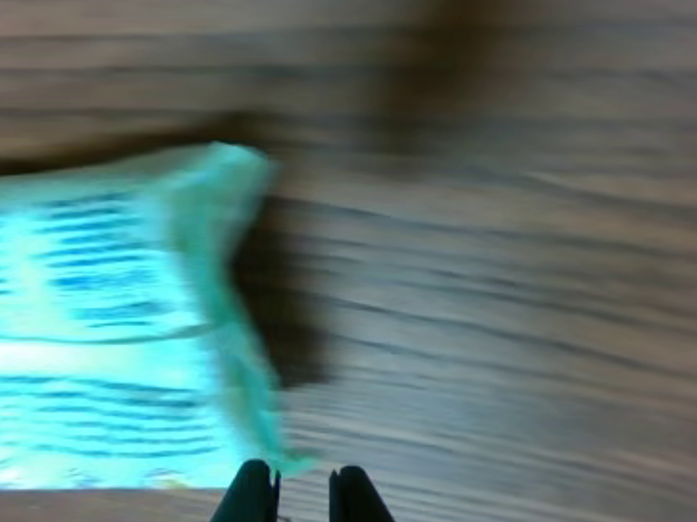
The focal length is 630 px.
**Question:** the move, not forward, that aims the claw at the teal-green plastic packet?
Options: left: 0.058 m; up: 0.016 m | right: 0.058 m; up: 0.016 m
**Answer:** left: 0.058 m; up: 0.016 m

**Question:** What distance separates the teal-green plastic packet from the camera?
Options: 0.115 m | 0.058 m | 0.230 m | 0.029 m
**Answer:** 0.115 m

